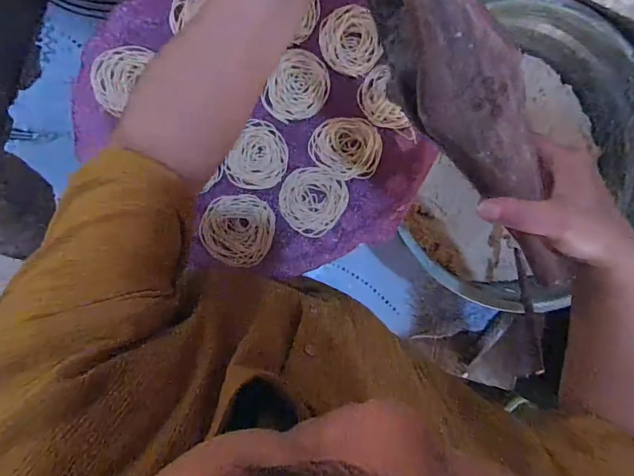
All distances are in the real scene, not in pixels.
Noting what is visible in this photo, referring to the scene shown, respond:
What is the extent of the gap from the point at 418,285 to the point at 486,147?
0.429 metres

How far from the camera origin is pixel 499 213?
27.3 centimetres

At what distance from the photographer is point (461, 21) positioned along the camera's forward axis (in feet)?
0.741

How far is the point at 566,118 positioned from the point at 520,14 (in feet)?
0.558

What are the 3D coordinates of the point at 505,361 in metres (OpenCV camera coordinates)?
(0.318, 0.209, 0.670)

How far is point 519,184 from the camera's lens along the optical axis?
26.7 centimetres

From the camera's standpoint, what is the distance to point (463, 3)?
0.223m

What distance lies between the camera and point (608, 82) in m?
0.576

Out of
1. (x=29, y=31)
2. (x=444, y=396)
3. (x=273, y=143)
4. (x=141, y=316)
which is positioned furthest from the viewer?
(x=29, y=31)

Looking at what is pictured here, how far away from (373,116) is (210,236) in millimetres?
220

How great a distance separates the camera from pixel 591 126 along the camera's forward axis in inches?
24.12

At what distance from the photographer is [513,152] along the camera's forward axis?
0.260 meters

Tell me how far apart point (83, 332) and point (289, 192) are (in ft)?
0.839

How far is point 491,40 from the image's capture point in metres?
0.234

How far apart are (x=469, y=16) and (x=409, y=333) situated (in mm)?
532

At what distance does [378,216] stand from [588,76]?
42.5cm

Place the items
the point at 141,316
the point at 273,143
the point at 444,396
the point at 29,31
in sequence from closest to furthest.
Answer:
1. the point at 141,316
2. the point at 444,396
3. the point at 273,143
4. the point at 29,31

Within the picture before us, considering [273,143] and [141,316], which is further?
[273,143]

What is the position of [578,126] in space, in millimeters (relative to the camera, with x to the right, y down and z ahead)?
(397, -169, 602)

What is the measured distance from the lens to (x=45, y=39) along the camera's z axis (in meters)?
0.582

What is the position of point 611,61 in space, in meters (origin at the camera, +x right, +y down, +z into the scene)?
(0.416, -0.250, 0.560)

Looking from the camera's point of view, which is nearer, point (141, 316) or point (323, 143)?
point (141, 316)
